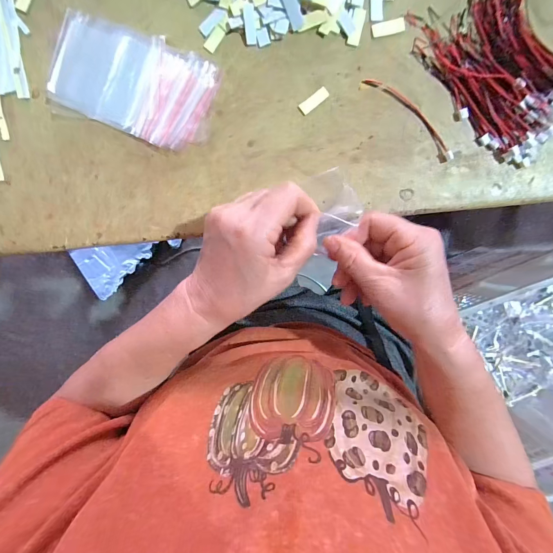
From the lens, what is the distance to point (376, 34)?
25.4 cm

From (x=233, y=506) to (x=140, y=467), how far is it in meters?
0.073

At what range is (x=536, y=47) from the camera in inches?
9.76

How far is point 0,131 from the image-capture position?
269 mm

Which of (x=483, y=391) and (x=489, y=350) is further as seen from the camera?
(x=489, y=350)

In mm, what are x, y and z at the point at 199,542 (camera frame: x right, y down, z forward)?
(-42, 145, 157)

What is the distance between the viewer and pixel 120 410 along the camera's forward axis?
27.1cm

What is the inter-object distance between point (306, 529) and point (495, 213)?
1161 millimetres

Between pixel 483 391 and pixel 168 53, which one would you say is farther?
pixel 168 53

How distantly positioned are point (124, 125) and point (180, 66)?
73mm

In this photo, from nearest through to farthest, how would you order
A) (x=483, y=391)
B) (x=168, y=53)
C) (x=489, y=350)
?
(x=483, y=391) → (x=168, y=53) → (x=489, y=350)

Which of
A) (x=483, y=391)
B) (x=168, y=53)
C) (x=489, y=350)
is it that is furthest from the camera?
(x=489, y=350)

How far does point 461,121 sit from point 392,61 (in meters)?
0.082

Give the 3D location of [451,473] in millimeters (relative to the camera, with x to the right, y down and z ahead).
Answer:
(138, 154, 226)

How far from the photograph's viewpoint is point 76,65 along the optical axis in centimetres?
25.8

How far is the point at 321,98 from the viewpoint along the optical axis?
0.854 feet

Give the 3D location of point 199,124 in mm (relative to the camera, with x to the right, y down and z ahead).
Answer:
(-71, -140, 266)

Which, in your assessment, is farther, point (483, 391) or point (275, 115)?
point (275, 115)

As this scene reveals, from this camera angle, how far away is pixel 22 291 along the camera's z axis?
1.036 metres

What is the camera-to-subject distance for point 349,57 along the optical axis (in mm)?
257

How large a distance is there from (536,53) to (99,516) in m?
0.474

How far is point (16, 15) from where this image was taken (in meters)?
0.256

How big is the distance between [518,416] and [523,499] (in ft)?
1.700
